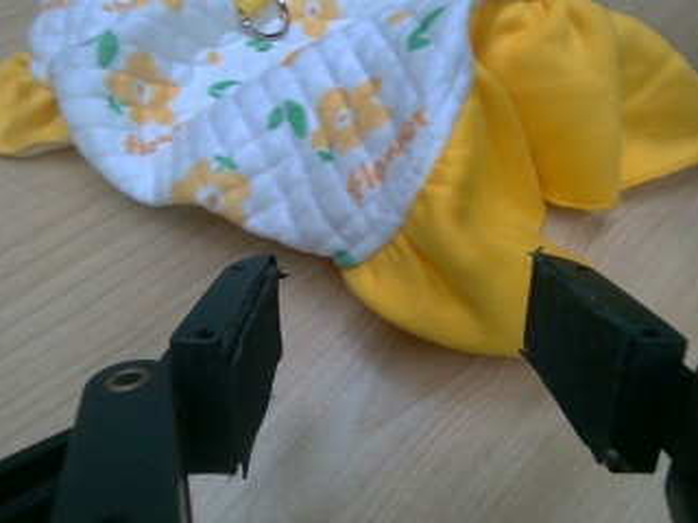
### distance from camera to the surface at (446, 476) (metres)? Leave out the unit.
0.135

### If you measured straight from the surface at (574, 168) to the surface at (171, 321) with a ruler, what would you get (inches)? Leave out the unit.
5.9

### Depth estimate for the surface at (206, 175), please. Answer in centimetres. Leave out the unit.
15.7

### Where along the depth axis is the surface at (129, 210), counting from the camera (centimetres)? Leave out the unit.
18.2

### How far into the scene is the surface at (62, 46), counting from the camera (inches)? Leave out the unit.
7.5

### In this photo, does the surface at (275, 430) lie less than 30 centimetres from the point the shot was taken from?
Yes.

